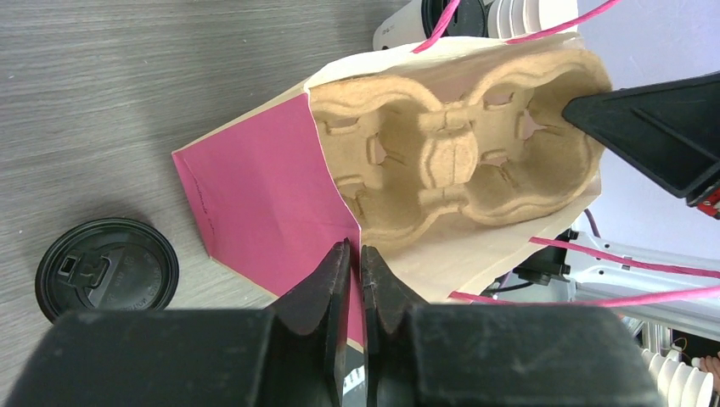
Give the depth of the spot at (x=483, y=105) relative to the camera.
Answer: About 22.3 centimeters
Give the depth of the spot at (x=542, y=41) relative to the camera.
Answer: About 20.7 centimeters
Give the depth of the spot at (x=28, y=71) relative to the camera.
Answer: About 27.9 centimeters
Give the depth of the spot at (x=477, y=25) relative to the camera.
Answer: About 39.9 centimeters
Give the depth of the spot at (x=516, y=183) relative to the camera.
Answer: About 25.2 centimeters
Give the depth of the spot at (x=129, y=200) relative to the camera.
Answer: About 32.3 centimeters
